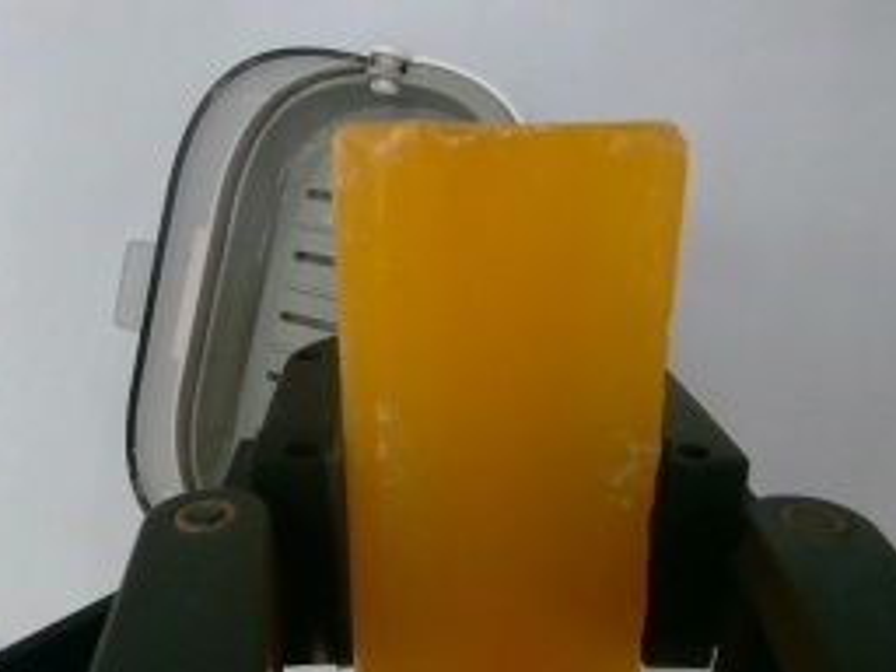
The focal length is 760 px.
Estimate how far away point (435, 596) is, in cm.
8.2
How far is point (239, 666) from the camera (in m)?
0.06
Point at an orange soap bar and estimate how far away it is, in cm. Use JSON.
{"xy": [505, 225], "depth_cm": 7.2}
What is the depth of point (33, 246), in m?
0.25
